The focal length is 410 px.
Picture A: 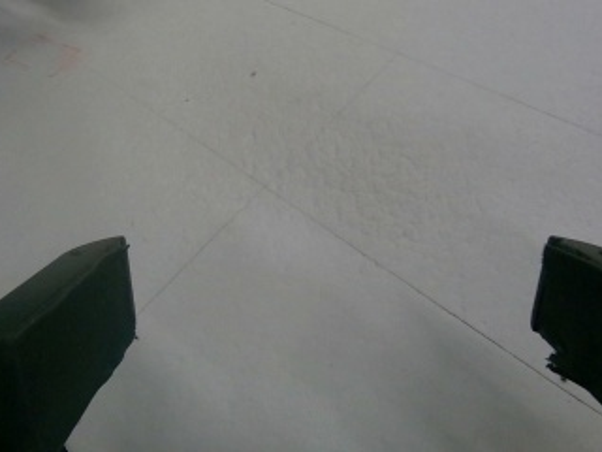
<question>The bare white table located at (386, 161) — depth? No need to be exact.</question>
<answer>~17 centimetres</answer>
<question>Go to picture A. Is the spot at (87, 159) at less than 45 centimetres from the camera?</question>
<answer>Yes</answer>
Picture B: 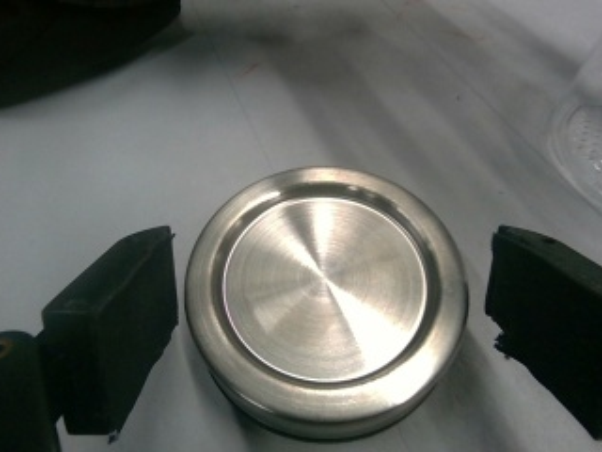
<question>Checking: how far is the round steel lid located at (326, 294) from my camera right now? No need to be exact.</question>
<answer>~10 centimetres</answer>
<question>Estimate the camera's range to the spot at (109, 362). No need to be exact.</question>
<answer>~6 centimetres</answer>
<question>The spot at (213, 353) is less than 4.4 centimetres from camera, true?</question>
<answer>No</answer>
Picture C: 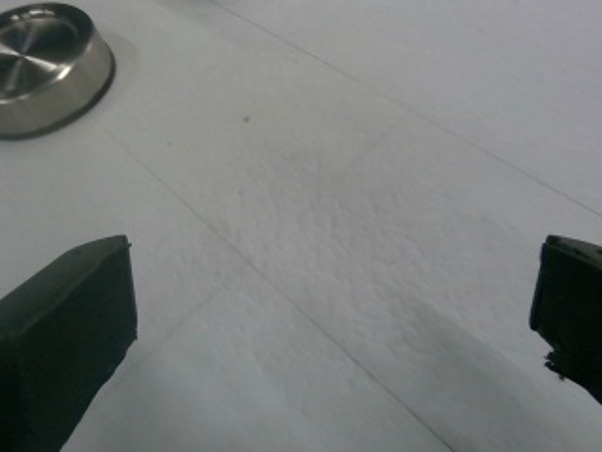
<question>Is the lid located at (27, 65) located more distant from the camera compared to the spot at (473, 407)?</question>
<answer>Yes</answer>
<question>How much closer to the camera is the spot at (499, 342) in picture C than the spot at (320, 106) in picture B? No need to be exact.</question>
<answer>4 centimetres</answer>
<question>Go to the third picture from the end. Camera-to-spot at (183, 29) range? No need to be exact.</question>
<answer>~23 centimetres</answer>
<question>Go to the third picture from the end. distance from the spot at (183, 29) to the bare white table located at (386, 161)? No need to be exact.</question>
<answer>~14 centimetres</answer>
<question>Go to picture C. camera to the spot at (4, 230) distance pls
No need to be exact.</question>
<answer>~16 centimetres</answer>
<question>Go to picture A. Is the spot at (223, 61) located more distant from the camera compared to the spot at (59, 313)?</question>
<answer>Yes</answer>
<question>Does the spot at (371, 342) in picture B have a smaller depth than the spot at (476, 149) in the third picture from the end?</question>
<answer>Yes</answer>
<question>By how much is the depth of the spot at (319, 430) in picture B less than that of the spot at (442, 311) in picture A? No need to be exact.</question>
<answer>4 centimetres</answer>
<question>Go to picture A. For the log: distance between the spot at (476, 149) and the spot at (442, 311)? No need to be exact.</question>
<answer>~7 centimetres</answer>
